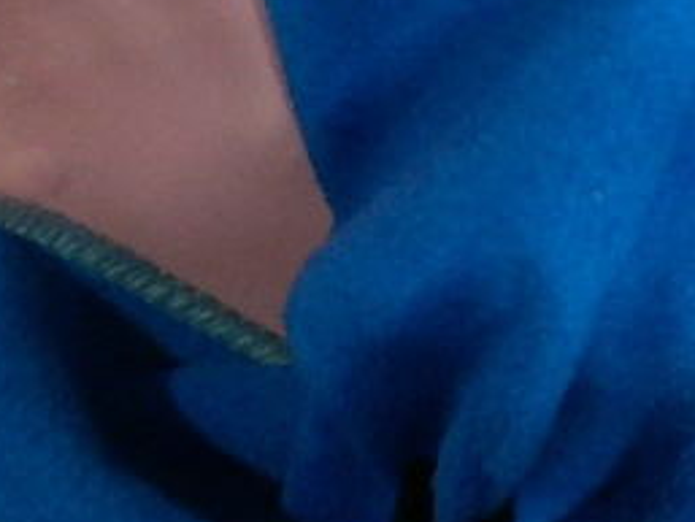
Query: What's the range from the camera to the spot at pixel 590,185 in metres?
Result: 0.135 m.
Query: Report the depth value at the spot at pixel 588,288. Answer in metres.
Result: 0.138 m.
Query: From this vantage point, how far off is the spot at pixel 125,352 in metres?
Result: 0.188 m.
Query: Which one's further back, the spot at pixel 677,20 or the spot at pixel 98,328?
Result: The spot at pixel 98,328.
Query: Measure how far the spot at pixel 301,428 and the spot at pixel 590,185 are from each other. Answer in metres.
Result: 0.060 m.
Query: How far is the spot at pixel 588,288 to the spot at pixel 98,328 in metres?
Result: 0.088 m.
Query: Can you tell how far the spot at pixel 301,428 is from the camera in metres?
Result: 0.166 m.
Query: Estimate the camera's range to the spot at pixel 198,450. Answer in metres.
Result: 0.178 m.
